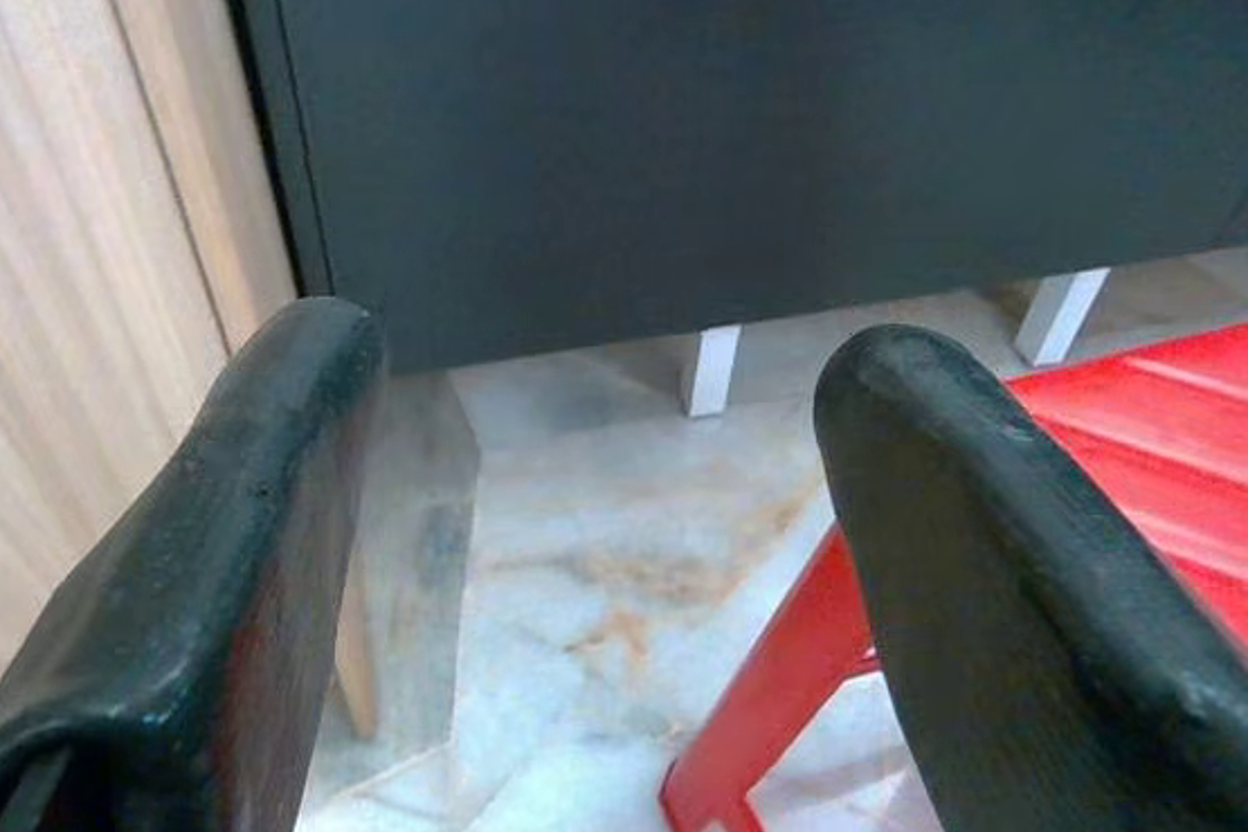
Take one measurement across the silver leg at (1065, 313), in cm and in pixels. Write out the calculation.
Actual size ≈ 5.6 cm
Edge pixels: (1035, 298), (1083, 323)
Apparent size = √((1083 - 1035)² + (323 - 298)²) = 54 px
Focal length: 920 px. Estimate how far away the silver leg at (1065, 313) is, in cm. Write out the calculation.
Depth = focal length · actual size / apparent size = 920 · 5.6 / 54 = 95.4 cm
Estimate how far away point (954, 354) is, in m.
0.09
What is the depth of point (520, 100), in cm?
56.6
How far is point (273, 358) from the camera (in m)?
0.09
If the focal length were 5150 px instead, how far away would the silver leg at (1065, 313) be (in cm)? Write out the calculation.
Depth = focal length · actual size / apparent size = 5150 · 5.6 / 54 = 534.1 cm
